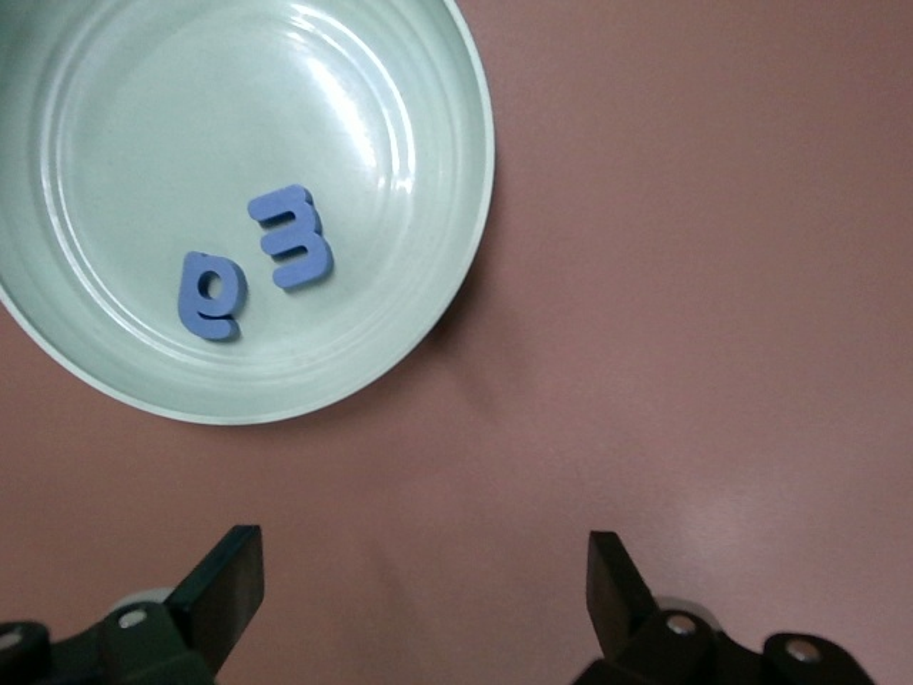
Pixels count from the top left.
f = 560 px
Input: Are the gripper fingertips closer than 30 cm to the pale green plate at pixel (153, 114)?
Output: yes
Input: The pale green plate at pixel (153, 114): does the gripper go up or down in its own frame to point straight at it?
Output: up
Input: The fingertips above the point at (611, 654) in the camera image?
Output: yes
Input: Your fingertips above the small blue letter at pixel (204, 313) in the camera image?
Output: no
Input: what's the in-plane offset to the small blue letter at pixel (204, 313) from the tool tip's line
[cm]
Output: left by 9.2 cm, then up by 7.1 cm
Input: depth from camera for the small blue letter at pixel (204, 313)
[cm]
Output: 22.0 cm
